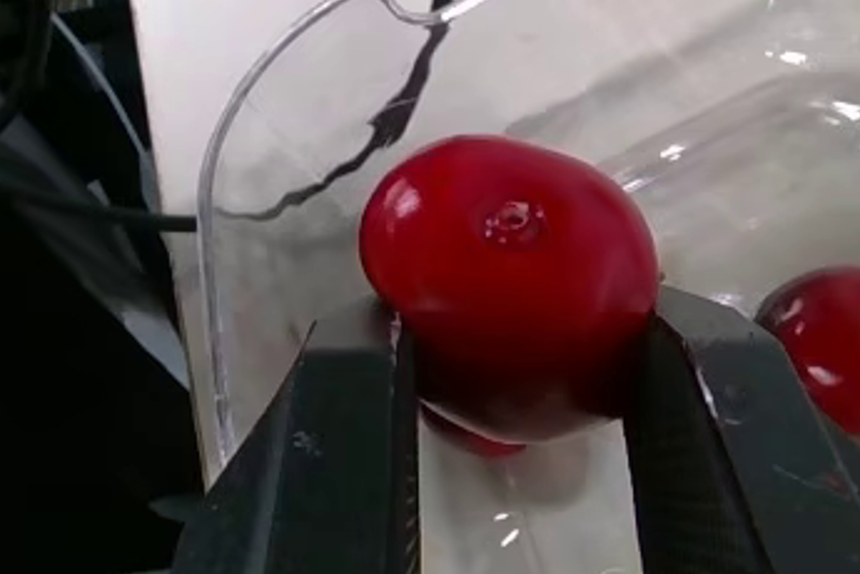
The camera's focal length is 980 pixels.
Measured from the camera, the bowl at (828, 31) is 23.4 centimetres away.
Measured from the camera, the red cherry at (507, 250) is 8.5 centimetres away.
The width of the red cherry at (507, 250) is 2.7 centimetres.
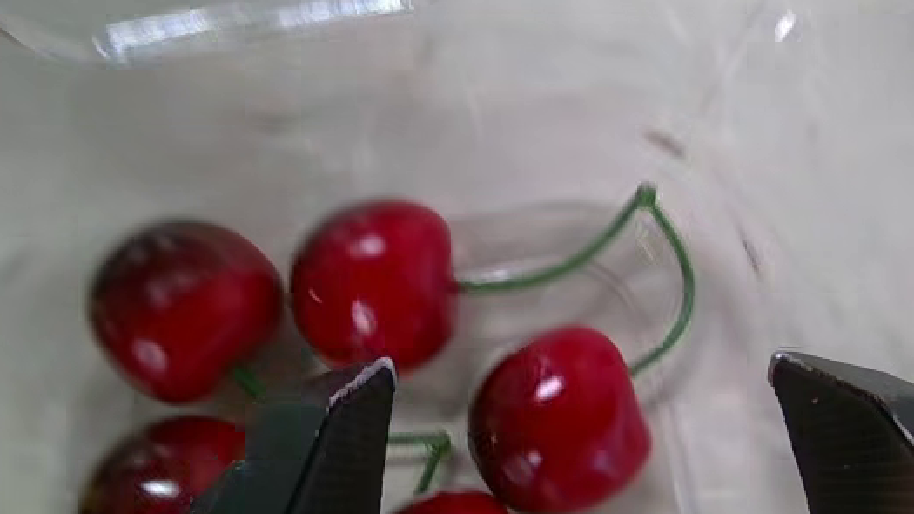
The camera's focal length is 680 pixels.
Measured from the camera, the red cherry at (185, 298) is 11.5 centimetres away.
